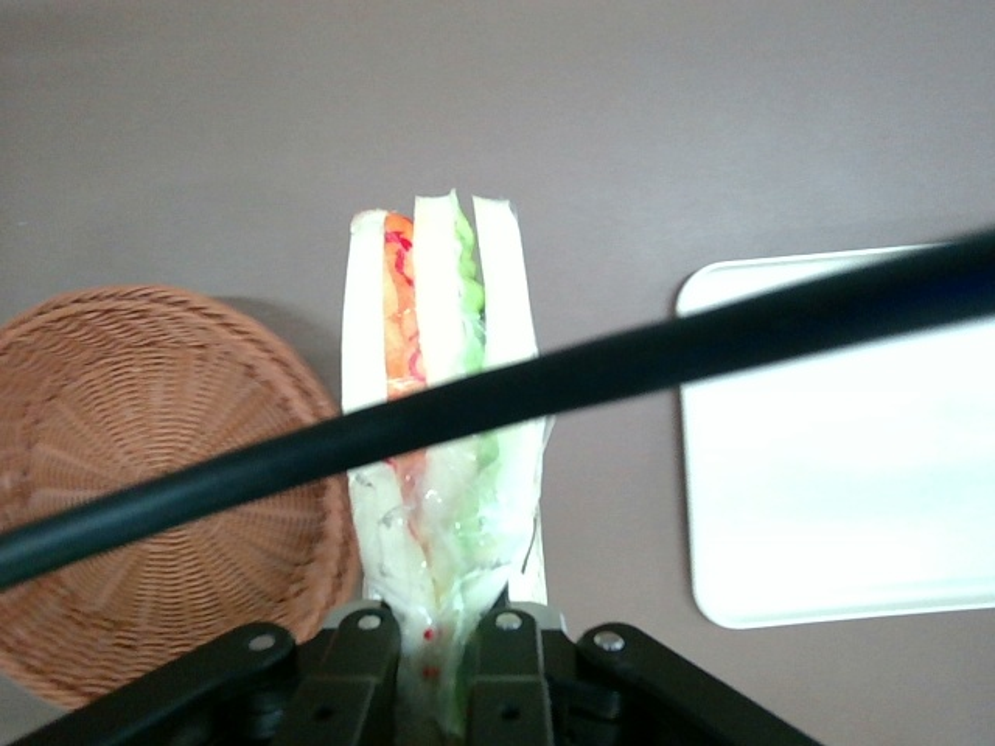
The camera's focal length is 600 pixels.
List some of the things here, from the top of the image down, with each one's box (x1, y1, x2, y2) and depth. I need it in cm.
- white rectangular tray: [678, 247, 995, 628], 43.5 cm
- brown wicker basket: [0, 286, 359, 707], 42.2 cm

